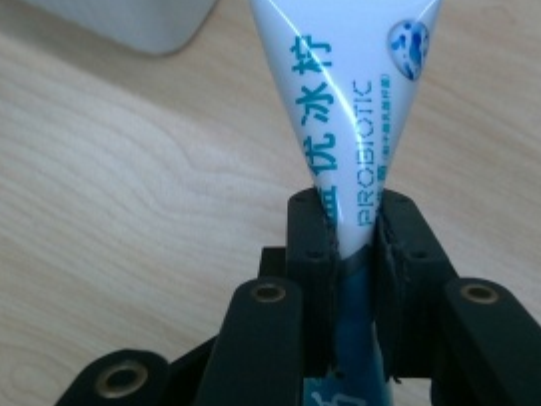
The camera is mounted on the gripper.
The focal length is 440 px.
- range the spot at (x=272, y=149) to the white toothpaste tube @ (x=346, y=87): 14.7 centimeters.
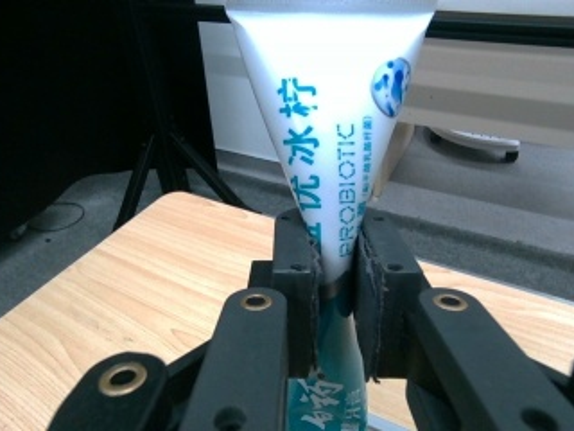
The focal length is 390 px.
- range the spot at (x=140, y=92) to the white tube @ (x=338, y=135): 134.3 centimeters.
